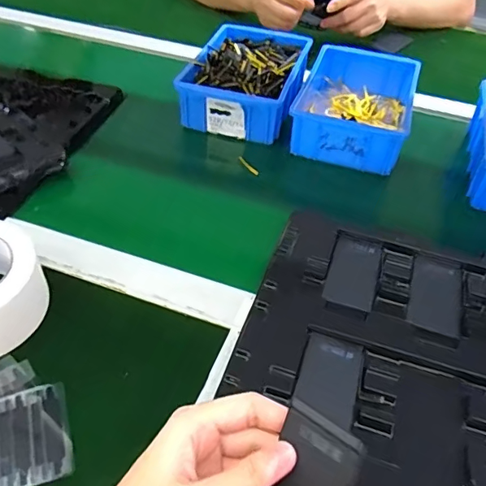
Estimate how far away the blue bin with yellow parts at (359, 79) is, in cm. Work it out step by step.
Edges: (292, 102), (411, 125)
Physical span ≈ 15.7 cm
Apparent span = sqrt((411 - 292)^2 + (125 - 102)^2) = 121 px
Focal length ≈ 480 px
Depth = focal length * physical span / apparent span = 480 * 15.7 / 121 = 62.3 cm
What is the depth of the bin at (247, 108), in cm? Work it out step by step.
Edges: (181, 70), (297, 93)
Physical span ≈ 16.2 cm
Apparent span = sqrt((297 - 181)^2 + (93 - 70)^2) = 118 px
Depth = focal length * physical span / apparent span = 480 * 16.2 / 118 = 65.9 cm
